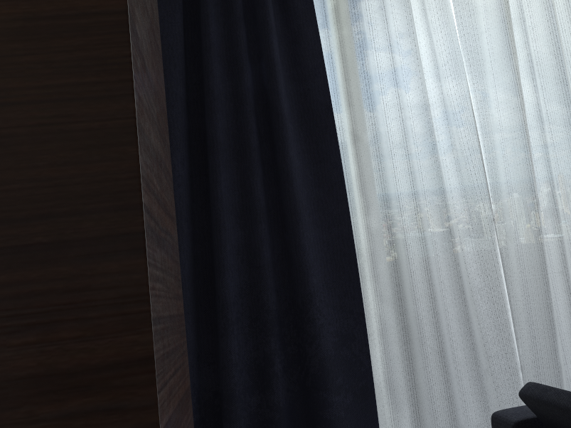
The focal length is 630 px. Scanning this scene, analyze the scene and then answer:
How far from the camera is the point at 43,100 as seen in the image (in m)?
0.75

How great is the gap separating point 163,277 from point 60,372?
21 cm

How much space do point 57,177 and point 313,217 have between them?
1.73m

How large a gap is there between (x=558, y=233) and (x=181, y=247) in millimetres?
1512

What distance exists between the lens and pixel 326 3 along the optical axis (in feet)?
8.60

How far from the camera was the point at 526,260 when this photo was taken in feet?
8.34

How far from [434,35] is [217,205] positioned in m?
1.20

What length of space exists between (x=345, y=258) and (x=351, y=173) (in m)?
0.35

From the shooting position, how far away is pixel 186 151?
241 centimetres

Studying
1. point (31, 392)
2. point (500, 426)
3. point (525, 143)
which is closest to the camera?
point (31, 392)

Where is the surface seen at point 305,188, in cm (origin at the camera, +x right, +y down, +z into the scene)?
(8, -10, 243)

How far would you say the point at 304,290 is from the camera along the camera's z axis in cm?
235

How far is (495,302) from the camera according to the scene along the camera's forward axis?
8.18ft

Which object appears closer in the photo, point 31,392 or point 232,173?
point 31,392

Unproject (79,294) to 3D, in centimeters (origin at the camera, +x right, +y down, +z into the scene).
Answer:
(-23, 9, 72)

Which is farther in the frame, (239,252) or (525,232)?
(525,232)

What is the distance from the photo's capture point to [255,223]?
2.38m

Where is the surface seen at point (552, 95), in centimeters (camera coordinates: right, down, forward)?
(116, -51, 266)

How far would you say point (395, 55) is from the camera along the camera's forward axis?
261 centimetres

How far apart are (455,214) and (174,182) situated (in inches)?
44.8

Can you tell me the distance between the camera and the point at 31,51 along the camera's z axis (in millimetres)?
759

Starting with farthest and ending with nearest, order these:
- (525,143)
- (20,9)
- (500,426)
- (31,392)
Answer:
(525,143)
(500,426)
(20,9)
(31,392)
